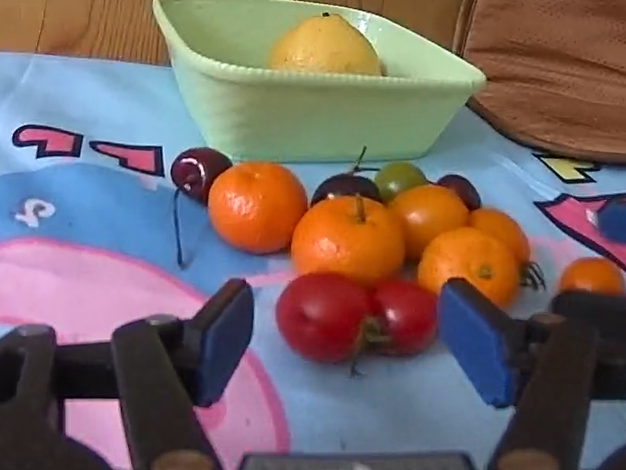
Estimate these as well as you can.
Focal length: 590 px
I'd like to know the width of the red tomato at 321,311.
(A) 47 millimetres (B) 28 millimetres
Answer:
B
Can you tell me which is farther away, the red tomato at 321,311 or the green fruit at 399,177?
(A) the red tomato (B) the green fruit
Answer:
B
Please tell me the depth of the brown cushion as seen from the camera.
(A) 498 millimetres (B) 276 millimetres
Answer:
A
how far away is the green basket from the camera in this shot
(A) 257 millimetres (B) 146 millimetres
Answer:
A
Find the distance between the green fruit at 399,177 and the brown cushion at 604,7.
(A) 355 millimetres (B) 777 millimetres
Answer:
A
